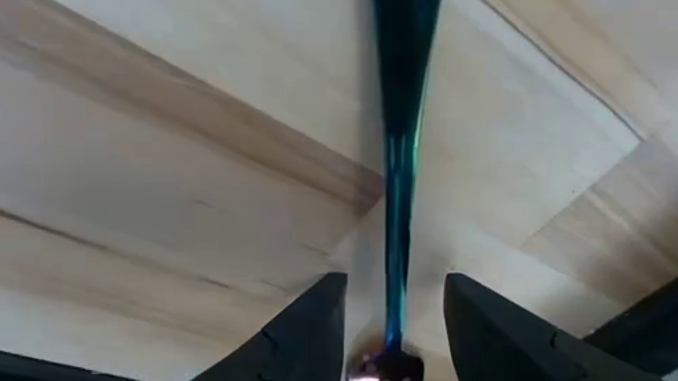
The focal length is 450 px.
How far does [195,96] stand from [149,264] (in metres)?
0.047

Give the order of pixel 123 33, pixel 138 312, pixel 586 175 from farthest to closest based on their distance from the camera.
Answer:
pixel 138 312, pixel 586 175, pixel 123 33

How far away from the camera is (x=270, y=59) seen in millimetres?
67

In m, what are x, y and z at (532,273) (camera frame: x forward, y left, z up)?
(0.107, -0.048, -0.020)

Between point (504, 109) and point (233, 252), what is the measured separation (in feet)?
0.198

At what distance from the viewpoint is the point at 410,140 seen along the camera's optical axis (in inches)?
3.08

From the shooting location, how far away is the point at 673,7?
0.222 feet

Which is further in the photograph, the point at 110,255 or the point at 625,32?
the point at 110,255

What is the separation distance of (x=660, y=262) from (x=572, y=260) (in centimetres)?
2.5

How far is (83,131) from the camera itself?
0.076 m

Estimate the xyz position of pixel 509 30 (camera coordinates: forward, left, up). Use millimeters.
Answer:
(68, -26, 24)

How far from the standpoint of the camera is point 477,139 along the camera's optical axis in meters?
0.079

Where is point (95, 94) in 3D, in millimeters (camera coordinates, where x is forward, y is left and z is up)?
(72, 38, 15)

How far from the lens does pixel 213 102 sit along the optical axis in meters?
0.071

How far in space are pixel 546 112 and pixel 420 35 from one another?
0.028 m

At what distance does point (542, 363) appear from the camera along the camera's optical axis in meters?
0.060

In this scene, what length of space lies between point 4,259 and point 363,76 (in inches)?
3.34

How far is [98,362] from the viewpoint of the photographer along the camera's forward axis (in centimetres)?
12.5

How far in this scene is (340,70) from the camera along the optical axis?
0.231 feet

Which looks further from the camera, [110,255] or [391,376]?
[391,376]

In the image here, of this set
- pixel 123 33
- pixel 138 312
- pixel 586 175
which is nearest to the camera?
pixel 123 33

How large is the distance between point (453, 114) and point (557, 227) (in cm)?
4.2
